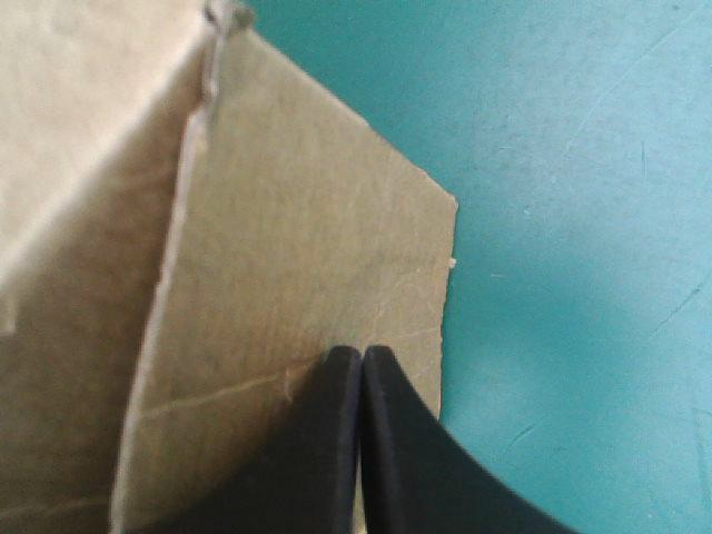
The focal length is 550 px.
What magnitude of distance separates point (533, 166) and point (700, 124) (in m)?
0.061

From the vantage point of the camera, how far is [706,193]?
0.680ft

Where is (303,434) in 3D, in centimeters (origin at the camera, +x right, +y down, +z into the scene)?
(-0.8, 2.9, 8.3)

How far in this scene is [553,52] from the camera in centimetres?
22.5

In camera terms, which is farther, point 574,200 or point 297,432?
point 574,200

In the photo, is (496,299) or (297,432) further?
(496,299)

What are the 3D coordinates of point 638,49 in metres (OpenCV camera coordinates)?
(0.110, -0.074, 0.215)

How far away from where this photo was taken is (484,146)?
23.4 cm

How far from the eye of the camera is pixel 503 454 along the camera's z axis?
0.233 metres

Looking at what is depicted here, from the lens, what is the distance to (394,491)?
0.224ft

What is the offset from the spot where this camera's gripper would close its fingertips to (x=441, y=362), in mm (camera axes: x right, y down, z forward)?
(36, 20, 116)

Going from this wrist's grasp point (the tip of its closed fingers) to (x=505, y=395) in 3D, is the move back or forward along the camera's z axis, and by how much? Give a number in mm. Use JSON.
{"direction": "forward", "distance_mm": 110}

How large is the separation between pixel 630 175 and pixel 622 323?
0.058 meters

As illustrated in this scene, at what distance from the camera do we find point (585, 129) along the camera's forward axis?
22.1cm

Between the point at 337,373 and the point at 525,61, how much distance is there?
0.176 metres

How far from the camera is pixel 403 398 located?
0.310ft

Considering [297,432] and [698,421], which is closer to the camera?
[297,432]

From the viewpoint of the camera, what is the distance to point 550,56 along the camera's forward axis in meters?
0.226

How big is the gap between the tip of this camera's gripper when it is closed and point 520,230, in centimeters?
13.2

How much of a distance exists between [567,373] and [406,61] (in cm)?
14.9

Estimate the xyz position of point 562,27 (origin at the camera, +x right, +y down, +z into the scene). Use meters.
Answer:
(0.084, -0.086, 0.224)

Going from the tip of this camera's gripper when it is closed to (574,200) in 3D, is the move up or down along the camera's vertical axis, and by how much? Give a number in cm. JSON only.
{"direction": "up", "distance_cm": 4.8}

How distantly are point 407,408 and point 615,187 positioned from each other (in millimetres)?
165

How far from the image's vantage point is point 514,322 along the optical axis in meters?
0.231

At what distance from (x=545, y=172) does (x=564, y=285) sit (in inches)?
1.83
